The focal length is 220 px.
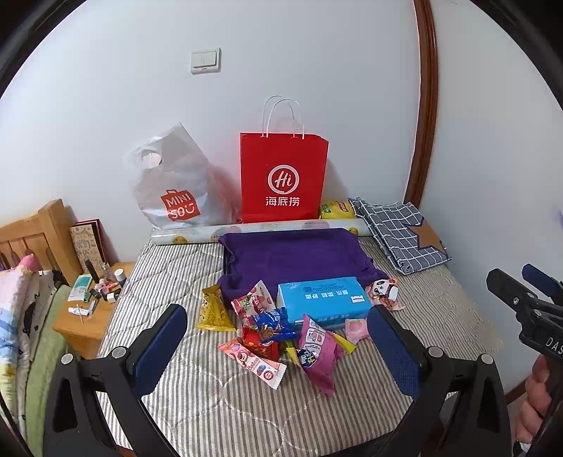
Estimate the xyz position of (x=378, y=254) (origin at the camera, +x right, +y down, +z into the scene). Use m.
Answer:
(0.287, 0.029, 0.568)

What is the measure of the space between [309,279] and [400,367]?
40.1 cm

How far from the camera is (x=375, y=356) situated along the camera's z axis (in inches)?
12.21

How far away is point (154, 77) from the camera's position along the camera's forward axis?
42.0cm

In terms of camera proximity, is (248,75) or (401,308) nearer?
(401,308)

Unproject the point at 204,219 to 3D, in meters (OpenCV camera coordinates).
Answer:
(-0.195, -0.065, 0.555)

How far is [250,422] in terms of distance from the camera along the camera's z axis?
218 millimetres

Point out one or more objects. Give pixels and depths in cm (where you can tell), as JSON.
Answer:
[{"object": "white MINISO bag", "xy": [174, 190], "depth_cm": 48.4}, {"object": "magenta packet", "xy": [318, 353], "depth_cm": 25.7}, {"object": "blue tissue box", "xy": [322, 301], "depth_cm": 34.4}, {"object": "yellow packet", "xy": [213, 309], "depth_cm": 32.9}, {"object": "wooden nightstand", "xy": [92, 313]}, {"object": "purple towel", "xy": [292, 255], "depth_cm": 53.3}]

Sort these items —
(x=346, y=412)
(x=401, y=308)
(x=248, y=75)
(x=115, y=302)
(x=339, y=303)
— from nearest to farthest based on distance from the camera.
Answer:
(x=346, y=412), (x=339, y=303), (x=401, y=308), (x=248, y=75), (x=115, y=302)

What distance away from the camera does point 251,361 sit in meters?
0.276

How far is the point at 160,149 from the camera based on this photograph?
0.384 m

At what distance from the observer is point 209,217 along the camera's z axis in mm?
557

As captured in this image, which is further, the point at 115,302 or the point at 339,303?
the point at 115,302

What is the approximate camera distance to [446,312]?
0.379 m

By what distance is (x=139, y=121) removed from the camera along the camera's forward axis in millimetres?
485

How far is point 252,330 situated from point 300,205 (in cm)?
40.5

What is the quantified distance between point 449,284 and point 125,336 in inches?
30.92

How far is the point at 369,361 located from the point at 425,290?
27.3 centimetres
